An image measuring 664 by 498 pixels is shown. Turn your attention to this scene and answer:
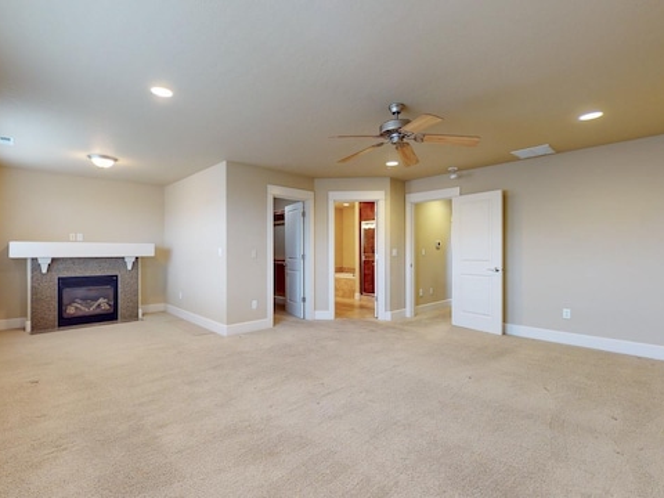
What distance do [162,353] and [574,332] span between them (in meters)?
4.89

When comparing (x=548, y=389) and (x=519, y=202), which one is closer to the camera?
(x=548, y=389)

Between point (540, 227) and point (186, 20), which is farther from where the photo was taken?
point (540, 227)

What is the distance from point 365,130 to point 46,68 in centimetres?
265

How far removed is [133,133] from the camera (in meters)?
3.67

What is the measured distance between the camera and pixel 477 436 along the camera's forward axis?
236 cm

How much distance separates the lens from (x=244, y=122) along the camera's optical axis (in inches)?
135

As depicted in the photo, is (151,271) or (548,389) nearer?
(548,389)

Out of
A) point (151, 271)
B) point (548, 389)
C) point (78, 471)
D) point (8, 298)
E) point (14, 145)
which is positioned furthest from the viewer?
point (151, 271)

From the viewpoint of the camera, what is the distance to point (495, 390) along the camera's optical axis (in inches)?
123

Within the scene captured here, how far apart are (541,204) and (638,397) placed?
2569mm

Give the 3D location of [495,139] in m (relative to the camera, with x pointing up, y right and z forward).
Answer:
(1.19, 1.76, 4.09)

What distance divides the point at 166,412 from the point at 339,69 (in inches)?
106

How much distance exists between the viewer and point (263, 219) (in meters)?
5.26

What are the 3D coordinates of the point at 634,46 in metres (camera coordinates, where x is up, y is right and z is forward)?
(1.22, 1.81, 2.33)

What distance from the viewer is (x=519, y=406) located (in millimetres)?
2833

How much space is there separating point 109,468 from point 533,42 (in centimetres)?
340

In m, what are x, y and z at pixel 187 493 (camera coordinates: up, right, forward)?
(-1.18, -0.70, 1.71)

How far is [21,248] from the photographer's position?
15.4 feet

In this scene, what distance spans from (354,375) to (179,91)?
284 cm

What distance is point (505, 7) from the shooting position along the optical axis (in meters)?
1.93

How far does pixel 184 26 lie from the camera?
1.96 m

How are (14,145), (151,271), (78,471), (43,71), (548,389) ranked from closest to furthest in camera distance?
(78,471) → (43,71) → (548,389) → (14,145) → (151,271)
